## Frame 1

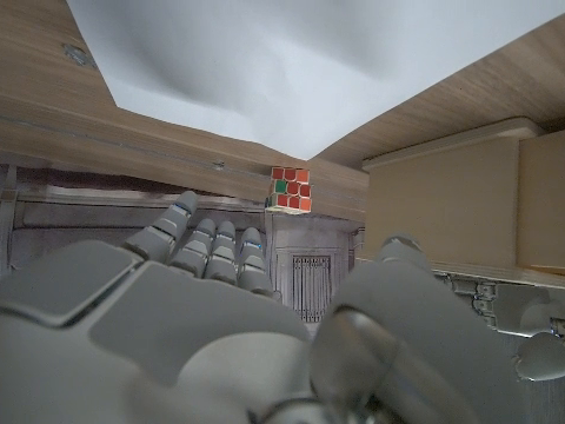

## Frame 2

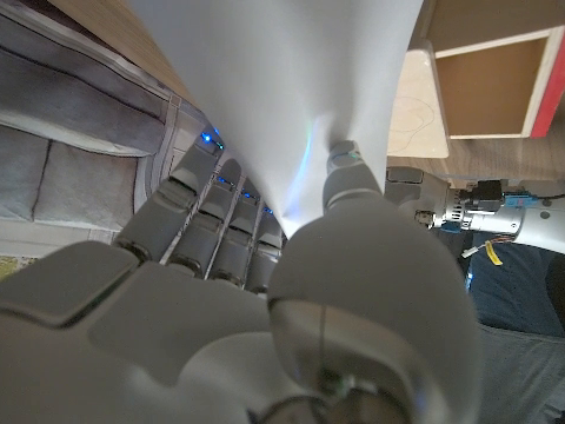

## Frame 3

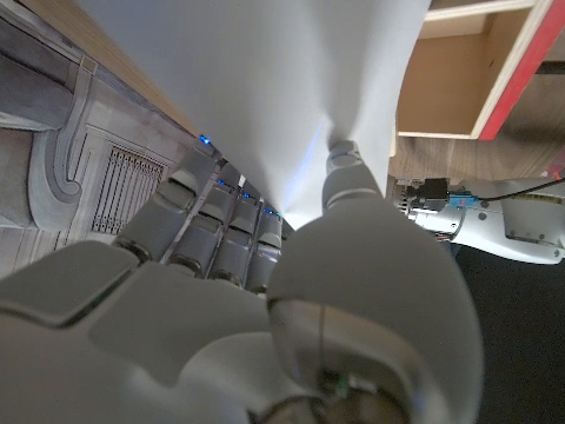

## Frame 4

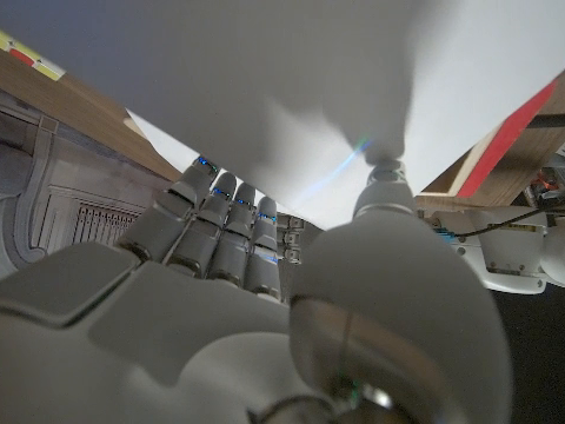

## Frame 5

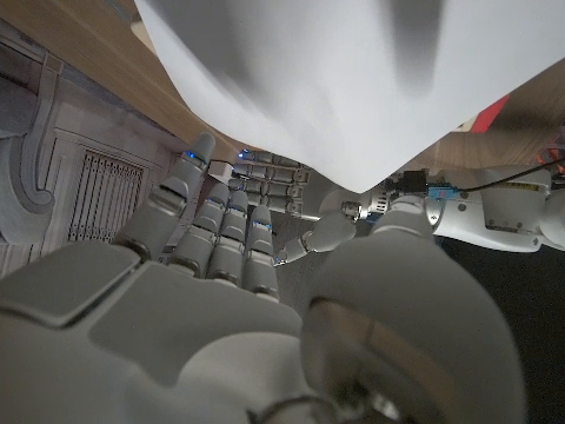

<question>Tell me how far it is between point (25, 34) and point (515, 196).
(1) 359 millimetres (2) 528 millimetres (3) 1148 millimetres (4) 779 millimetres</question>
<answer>4</answer>
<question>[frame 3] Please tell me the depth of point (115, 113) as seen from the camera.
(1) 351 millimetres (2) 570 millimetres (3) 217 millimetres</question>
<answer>2</answer>
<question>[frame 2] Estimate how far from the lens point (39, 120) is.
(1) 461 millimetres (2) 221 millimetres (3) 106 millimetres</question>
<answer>1</answer>
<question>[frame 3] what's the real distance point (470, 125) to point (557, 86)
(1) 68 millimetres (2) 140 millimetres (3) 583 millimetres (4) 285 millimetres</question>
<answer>2</answer>
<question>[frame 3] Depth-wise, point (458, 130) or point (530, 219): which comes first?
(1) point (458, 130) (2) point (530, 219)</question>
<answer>1</answer>
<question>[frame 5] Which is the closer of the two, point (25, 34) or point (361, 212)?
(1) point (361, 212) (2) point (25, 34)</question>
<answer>1</answer>
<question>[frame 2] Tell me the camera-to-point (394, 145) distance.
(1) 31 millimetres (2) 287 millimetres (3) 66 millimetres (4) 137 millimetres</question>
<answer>2</answer>
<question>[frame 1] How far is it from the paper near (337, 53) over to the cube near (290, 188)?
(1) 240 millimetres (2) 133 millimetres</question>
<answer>1</answer>
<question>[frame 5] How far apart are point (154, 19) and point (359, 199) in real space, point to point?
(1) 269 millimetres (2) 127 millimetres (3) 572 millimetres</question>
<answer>1</answer>
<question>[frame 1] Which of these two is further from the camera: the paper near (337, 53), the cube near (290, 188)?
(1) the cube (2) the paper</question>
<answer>1</answer>
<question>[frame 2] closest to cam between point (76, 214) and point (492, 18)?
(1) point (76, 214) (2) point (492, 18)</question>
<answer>2</answer>
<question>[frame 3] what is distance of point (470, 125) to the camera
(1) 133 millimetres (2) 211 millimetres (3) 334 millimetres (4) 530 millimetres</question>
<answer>2</answer>
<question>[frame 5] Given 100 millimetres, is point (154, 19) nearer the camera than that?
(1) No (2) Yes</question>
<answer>1</answer>
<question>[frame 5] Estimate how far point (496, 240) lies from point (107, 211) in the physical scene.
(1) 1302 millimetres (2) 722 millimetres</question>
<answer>2</answer>
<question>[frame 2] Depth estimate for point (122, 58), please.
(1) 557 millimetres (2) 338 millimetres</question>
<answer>1</answer>
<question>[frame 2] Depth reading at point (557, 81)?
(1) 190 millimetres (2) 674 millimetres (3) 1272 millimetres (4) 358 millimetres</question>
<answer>1</answer>
